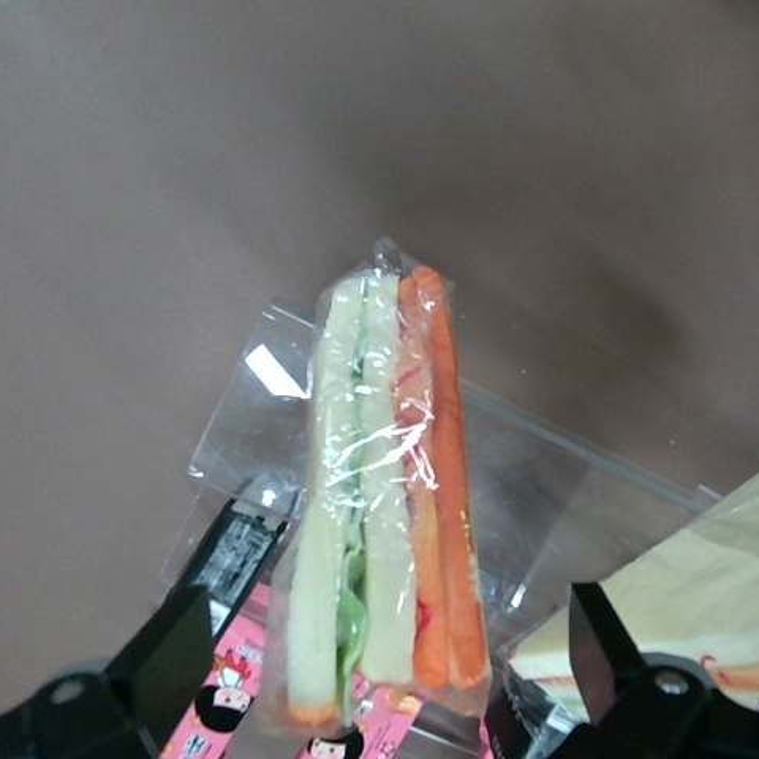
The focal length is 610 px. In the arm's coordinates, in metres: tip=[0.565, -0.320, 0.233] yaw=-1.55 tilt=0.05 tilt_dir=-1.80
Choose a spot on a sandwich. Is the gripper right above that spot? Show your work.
Sandwich: pixel (388, 505)
Spot straight below the gripper: (395, 582)
Offset right in the picture ≈ -0.002 m
Offset up in the picture ≈ 0.015 m
Picture right, in the arm's axes = (cos(yaw), sin(yaw)) = (cos(-1.55), sin(-1.55)) = (0.021, -1.000)
Picture up, in the arm's axes = (-sin(yaw), cos(yaw)) = (1.000, 0.021)
Move = offset right · picture right + offset up · picture up = -0.002 · (0.021, -1.000) + 0.015 · (1.000, 0.021) = (0.015, 0.002) m
Goal = tip + move = (0.565, -0.320) + (0.015, 0.002) = (0.580, -0.318) m
Distance to move = √(0.015² + 0.002²) = 0.015 m
Lined up (within 0.02 m)? 0.015 < 0.02, so yes
